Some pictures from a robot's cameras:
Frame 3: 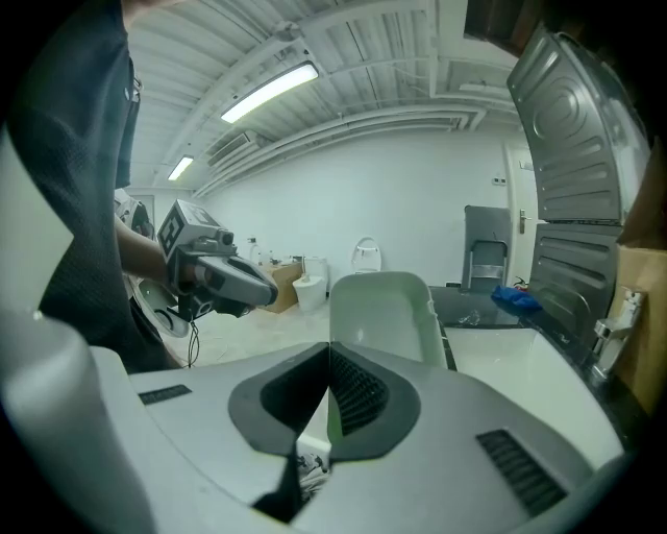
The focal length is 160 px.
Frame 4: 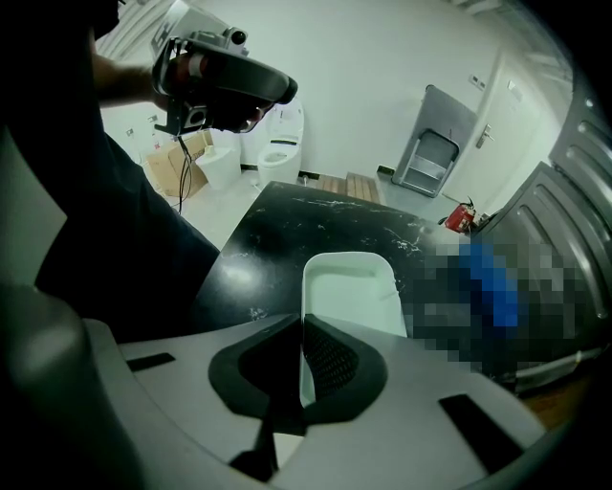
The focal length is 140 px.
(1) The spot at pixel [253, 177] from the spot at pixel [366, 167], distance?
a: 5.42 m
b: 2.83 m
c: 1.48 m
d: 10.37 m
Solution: c: 1.48 m
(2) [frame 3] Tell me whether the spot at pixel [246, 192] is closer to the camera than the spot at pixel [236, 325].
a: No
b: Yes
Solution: a: No
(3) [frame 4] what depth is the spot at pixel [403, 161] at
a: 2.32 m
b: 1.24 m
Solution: b: 1.24 m
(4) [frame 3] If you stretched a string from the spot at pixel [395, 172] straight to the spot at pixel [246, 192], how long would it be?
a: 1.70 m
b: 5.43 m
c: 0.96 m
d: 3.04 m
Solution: d: 3.04 m
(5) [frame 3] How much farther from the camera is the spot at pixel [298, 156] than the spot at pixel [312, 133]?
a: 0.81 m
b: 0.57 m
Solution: b: 0.57 m
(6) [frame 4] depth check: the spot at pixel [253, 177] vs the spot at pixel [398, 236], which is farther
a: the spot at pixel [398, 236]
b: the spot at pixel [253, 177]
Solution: b: the spot at pixel [253, 177]
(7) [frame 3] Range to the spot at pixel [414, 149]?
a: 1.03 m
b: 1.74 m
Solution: b: 1.74 m
